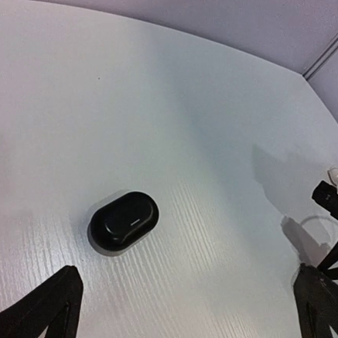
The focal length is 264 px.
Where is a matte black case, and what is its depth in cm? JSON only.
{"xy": [124, 220], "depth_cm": 20.6}
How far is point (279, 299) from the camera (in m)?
0.256
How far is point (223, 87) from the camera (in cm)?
47.5
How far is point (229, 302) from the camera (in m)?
0.227
